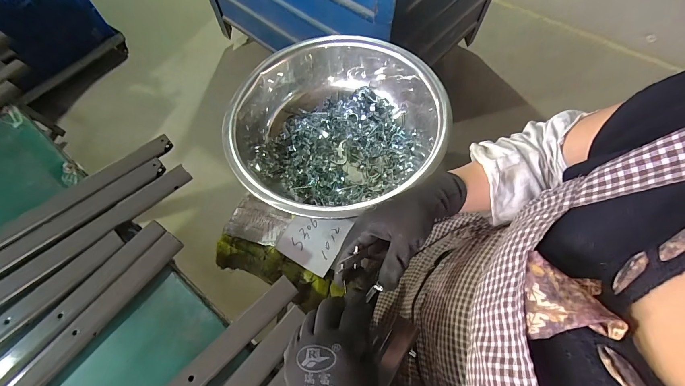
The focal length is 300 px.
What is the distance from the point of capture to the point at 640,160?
200 millimetres

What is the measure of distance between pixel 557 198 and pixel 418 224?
123 millimetres

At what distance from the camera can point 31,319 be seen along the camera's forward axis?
356mm

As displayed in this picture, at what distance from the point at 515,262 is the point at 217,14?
67.48 inches

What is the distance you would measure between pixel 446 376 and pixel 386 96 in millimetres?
512

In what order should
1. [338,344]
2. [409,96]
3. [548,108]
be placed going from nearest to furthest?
1. [338,344]
2. [409,96]
3. [548,108]

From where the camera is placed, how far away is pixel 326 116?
2.061ft

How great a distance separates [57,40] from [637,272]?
1.966m

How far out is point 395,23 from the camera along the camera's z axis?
2.821ft

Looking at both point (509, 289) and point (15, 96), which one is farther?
point (15, 96)

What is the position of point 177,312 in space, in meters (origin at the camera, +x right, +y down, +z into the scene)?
(-0.197, 0.142, 0.362)

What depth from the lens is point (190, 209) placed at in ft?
4.061

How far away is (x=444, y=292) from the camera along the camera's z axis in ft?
1.219

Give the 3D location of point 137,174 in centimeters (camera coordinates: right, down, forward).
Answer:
(-29.5, -2.7, 43.8)

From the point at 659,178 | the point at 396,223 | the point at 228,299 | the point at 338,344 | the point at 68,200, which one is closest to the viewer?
the point at 659,178

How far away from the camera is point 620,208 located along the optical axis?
19.8 centimetres

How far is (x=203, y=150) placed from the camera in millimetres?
1341

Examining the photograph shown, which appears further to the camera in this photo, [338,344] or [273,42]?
[273,42]

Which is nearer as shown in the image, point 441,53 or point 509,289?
point 509,289

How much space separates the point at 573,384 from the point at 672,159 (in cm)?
15.0

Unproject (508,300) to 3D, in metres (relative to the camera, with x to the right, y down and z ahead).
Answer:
(0.119, 0.076, 0.217)

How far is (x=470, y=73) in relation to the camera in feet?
5.091

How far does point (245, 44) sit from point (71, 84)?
83.3 centimetres
